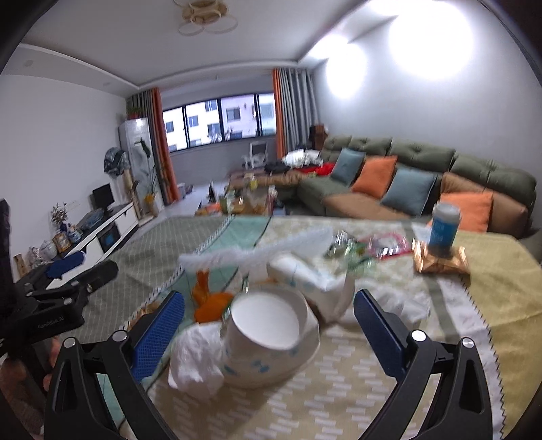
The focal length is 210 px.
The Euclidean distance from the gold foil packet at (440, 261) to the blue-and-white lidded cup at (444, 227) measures 0.075m.
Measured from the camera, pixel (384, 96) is 1.630m away.
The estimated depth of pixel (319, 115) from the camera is 3.247m.
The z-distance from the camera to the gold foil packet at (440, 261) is 0.225m.
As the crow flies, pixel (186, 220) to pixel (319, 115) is 3.651m.
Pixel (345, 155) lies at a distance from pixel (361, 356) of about 2.232m.
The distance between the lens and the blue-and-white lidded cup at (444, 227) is 0.258m.
